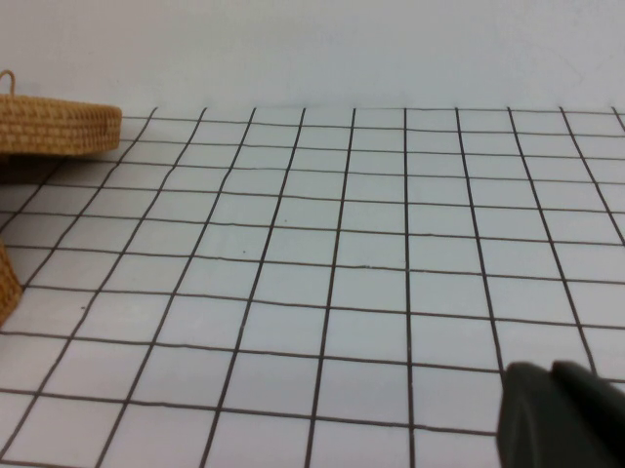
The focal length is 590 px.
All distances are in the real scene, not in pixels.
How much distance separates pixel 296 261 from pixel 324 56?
0.239m

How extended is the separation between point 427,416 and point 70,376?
199 millimetres

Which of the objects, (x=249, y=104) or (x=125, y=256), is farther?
(x=249, y=104)

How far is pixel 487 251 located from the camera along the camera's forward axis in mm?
421

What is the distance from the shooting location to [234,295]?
387 mm

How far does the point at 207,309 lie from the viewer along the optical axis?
378mm

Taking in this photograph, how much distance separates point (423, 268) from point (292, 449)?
6.37 inches

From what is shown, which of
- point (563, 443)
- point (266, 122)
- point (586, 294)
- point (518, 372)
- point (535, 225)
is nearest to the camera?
point (563, 443)

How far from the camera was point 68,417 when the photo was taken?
0.316m

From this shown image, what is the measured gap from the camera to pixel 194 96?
58.8cm

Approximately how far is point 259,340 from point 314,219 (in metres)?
0.126

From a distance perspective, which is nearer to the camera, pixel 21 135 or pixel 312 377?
pixel 312 377

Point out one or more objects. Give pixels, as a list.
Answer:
- basket [5,283]

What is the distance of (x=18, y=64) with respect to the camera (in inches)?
22.81

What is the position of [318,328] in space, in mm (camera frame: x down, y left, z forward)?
(50, -5, 364)

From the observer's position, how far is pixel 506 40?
0.538 meters

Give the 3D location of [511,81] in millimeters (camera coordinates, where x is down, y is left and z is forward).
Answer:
(-156, -189, 561)

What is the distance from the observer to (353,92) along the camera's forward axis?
57.7cm
